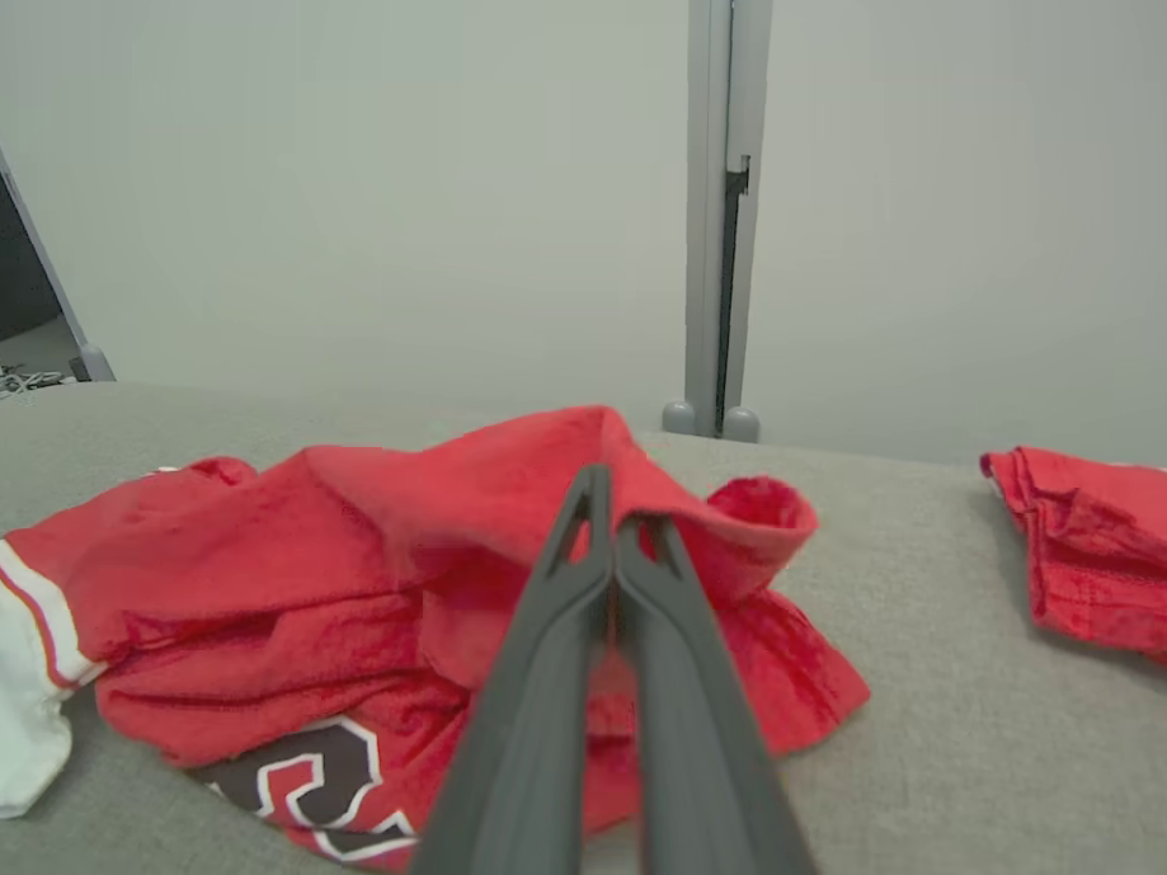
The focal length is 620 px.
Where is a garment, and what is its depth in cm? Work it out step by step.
Pixel: (273, 605)
Edges: (300, 452), (355, 861)
Size in the image = √((355 − 300)² + (861 − 452)²) = 413 px
True size ≈ 13.4 cm
Depth = focal length × true size / size in the image = 620 × 13.4 / 413 = 20.1 cm
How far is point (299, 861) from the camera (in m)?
0.184
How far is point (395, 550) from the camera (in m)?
0.192
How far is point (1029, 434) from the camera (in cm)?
60.0
